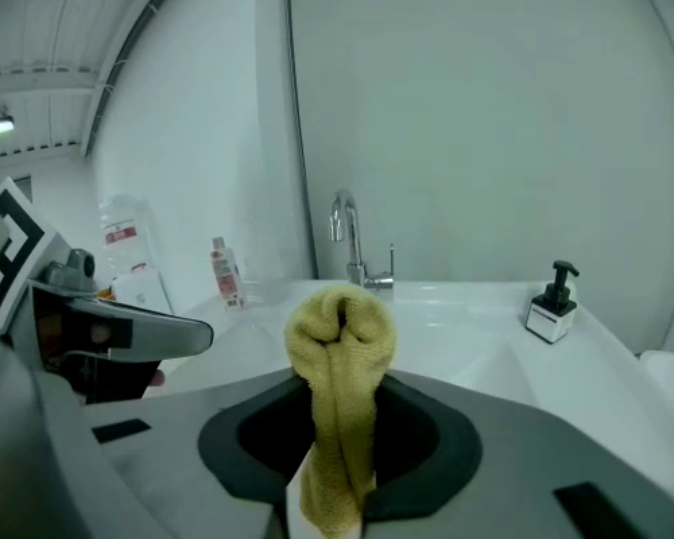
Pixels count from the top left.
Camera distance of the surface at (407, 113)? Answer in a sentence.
The surface at (407, 113) has a depth from the camera of 0.479 m.
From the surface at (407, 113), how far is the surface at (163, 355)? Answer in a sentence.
Measured point to point, the surface at (407, 113) and the surface at (163, 355) are 0.696 m apart.
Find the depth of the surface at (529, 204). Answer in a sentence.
Relative to the camera, the surface at (529, 204) sits at a depth of 0.418 m.
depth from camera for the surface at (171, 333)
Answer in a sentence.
From where the picture was taken, the surface at (171, 333) is about 0.110 m away.
